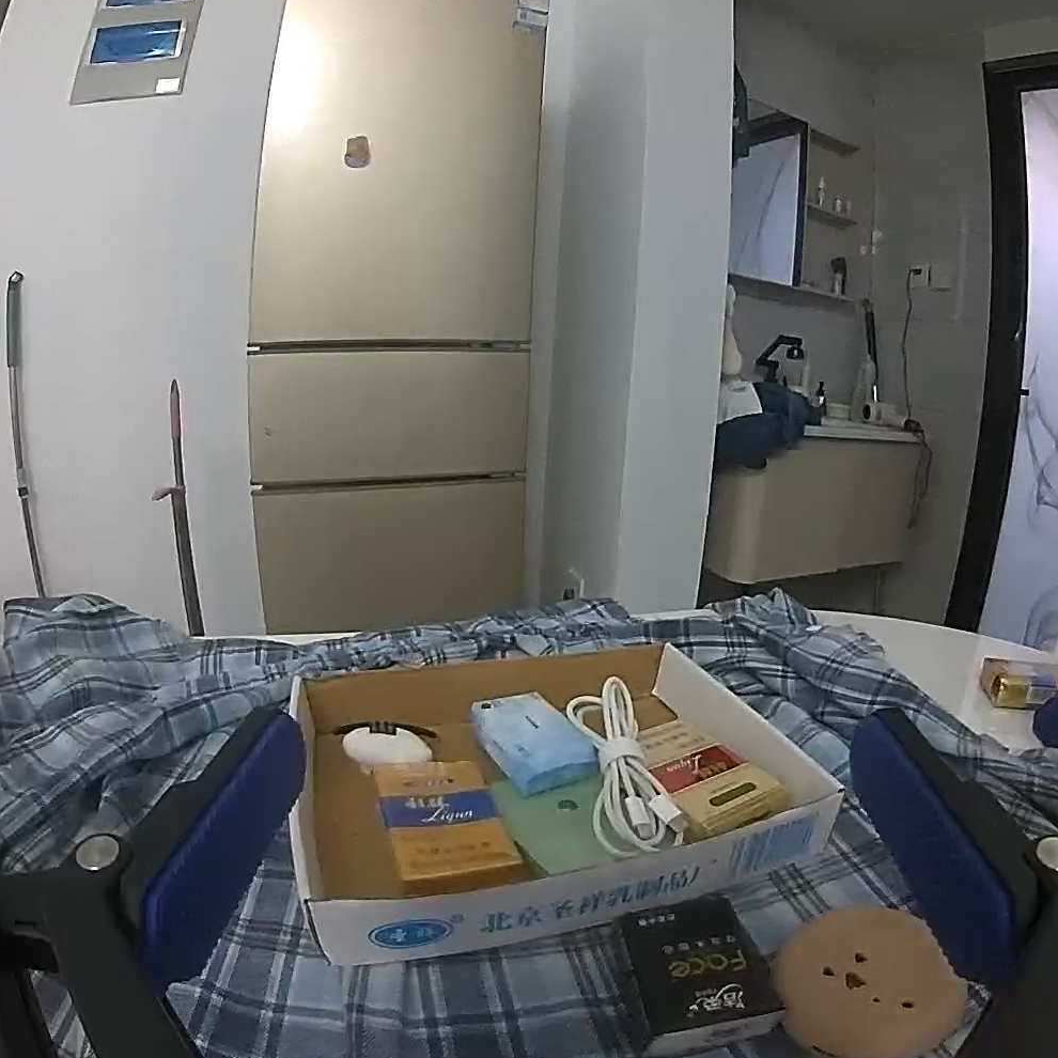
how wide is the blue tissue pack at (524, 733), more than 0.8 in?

yes

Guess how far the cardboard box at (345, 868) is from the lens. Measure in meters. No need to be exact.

Around 0.25 m.

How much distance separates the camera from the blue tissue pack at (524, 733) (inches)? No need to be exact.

That's 13 in.

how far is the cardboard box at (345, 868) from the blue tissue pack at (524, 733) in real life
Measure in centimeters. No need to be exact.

Best guess: 12 cm.

